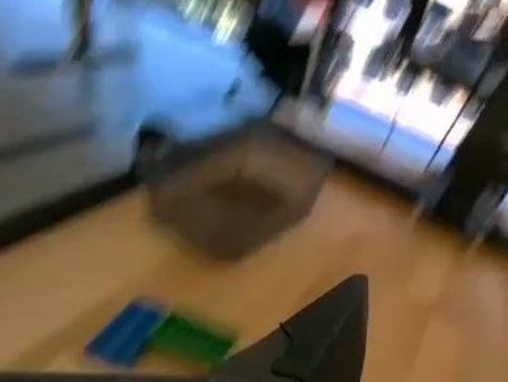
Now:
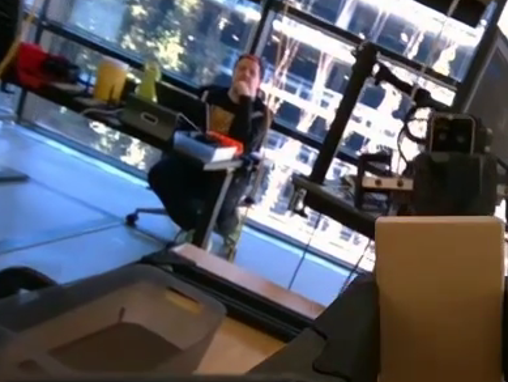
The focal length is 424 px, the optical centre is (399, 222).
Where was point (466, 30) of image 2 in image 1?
out of view
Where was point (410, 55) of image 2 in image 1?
out of view
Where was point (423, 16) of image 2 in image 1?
out of view
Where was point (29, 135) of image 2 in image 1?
[133, 11]
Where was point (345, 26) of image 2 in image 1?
out of view
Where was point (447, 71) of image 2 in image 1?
out of view
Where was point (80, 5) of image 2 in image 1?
out of view
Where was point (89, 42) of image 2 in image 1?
out of view
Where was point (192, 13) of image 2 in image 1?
out of view
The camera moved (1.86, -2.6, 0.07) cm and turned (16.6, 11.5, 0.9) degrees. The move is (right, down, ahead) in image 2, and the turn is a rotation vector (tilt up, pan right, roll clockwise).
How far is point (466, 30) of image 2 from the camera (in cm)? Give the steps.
In image 1: out of view, so can't triangulate
Estimated depth ≈ 331.4 cm
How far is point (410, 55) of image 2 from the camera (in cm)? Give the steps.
In image 1: out of view, so can't triangulate
Estimated depth ≈ 336.1 cm
